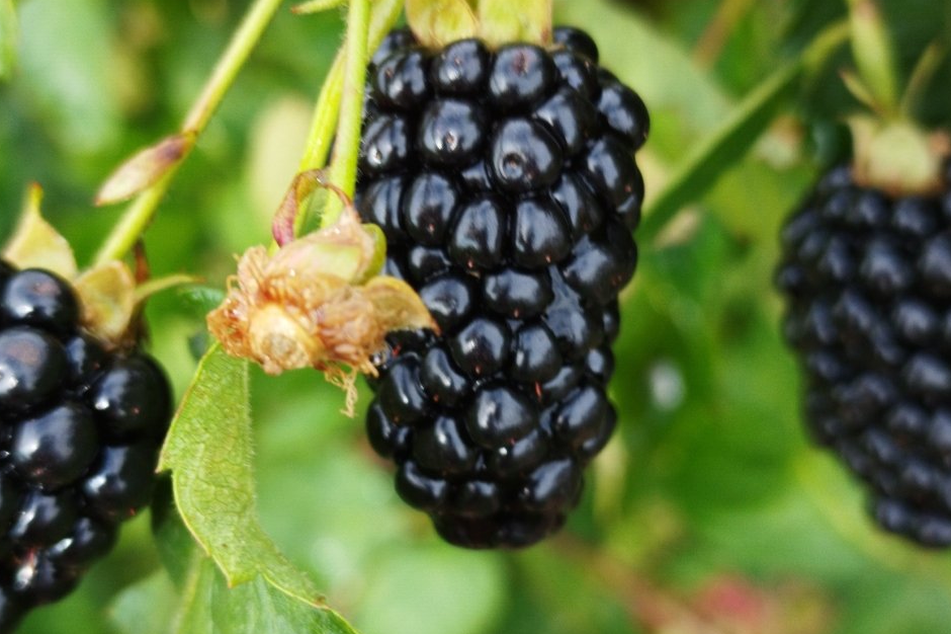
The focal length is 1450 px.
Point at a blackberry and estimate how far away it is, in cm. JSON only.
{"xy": [502, 271], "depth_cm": 9.2}
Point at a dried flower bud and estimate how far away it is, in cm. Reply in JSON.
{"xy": [316, 299], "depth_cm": 8.5}
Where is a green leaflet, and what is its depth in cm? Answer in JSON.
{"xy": [225, 601], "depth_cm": 9.8}
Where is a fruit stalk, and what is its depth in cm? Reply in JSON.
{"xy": [232, 62], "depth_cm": 9.8}
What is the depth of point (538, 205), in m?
0.09
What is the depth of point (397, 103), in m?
0.10
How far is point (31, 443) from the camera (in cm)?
9.5
